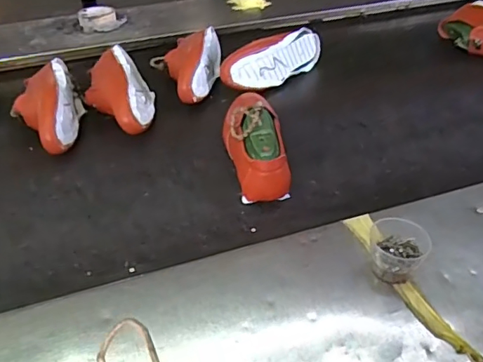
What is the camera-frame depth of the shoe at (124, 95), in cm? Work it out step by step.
Edge pixels: (90, 69), (154, 117)
Actual size across the view ≈ 14.5 cm
Size in the image = √((154 − 90)² + (117 − 69)²) = 80 px
Focal length ≈ 500 px
Distance from the camera = focal length × actual size ÷ size in the image = 500 × 14.5 ÷ 80 = 90.6 cm
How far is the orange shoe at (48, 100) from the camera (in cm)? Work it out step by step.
Edge pixels: (24, 81), (78, 135)
Actual size across the view ≈ 13.0 cm
Size in the image = √((78 − 24)² + (135 − 81)²) = 76 px
Distance from the camera = focal length × actual size ÷ size in the image = 500 × 13.0 ÷ 76 = 85.5 cm
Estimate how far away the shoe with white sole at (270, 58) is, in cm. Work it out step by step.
Edge pixels: (220, 76), (321, 48)
Actual size across the view ≈ 21.0 cm
Size in the image = √((321 − 220)² + (76 − 48)²) = 105 px
Distance from the camera = focal length × actual size ÷ size in the image = 500 × 21.0 ÷ 105 = 100.0 cm
